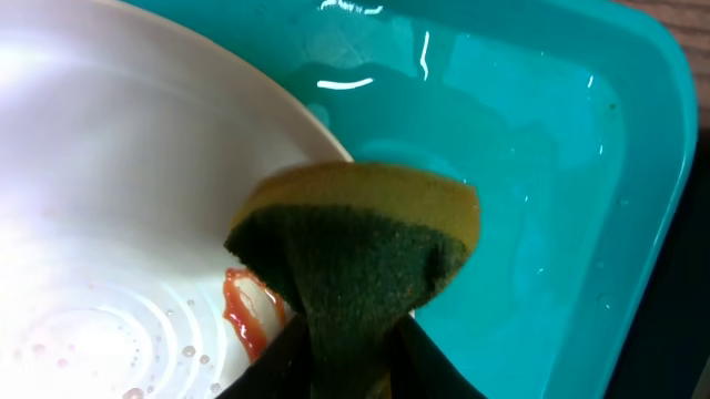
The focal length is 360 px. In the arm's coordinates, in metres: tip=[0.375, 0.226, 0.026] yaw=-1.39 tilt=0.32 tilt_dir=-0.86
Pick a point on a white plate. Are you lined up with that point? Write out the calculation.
White plate: at (111, 211)
Going straight down, the gripper lands at: (350, 330)
Error right in the picture ≈ -0.057 m
Error up in the picture ≈ 0.032 m
Picture right, in the arm's axes = (cos(yaw), sin(yaw)) = (cos(-1.39), sin(-1.39)) = (0.180, -0.984)
Picture up, in the arm's axes = (-sin(yaw), cos(yaw)) = (0.984, 0.180)
Move = error right × picture right + error up × picture up = -0.057 × (0.180, -0.984) + 0.032 × (0.984, 0.180) = (0.021, 0.062) m
Goal = tip + move = (0.375, 0.226) + (0.021, 0.062) = (0.396, 0.288) m
Length of the move = √(0.021² + 0.062²) = 0.065 m
Lined up (within 0.02 m)? 0.065 ≥ 0.02, so no
